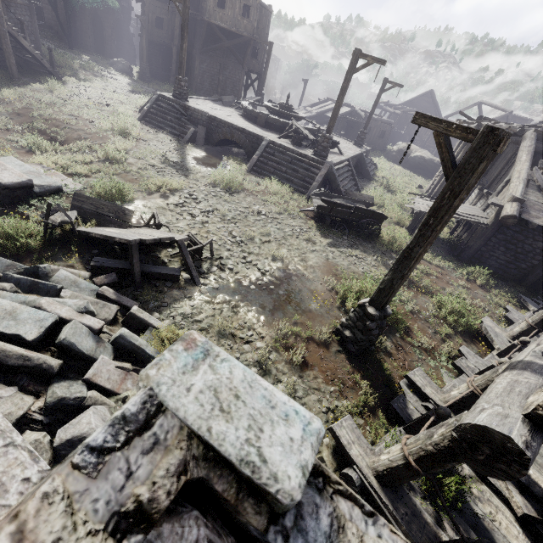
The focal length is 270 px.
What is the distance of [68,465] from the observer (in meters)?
0.52

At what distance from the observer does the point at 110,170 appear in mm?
10328

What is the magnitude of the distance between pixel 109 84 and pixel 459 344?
29.5m

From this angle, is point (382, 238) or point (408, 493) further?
point (382, 238)

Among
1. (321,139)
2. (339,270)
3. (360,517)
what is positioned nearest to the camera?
(360,517)

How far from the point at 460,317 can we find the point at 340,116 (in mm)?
29457

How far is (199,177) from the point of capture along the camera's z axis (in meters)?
12.1

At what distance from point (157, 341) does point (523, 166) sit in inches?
651

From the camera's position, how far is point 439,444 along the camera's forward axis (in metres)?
3.31

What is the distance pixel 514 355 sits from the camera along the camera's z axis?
720cm

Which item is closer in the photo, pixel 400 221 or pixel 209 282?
pixel 209 282

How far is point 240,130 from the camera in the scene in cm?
1536

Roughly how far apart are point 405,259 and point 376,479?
361cm

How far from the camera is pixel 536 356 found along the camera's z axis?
379 centimetres

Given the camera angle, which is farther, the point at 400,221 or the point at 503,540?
the point at 400,221

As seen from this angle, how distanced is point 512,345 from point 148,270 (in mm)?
9214

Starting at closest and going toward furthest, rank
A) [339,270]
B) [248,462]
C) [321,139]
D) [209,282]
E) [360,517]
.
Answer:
[248,462], [360,517], [209,282], [339,270], [321,139]

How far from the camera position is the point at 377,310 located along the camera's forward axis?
5.75 metres

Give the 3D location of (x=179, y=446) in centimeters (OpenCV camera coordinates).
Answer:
(-21, 40, 62)

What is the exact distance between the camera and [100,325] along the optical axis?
4.33 metres

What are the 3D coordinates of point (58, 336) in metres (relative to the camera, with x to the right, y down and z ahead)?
(-3.04, 0.93, 3.89)

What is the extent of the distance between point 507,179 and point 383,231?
6316mm

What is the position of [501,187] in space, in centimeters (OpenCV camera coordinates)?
(1110, -403, 1309)
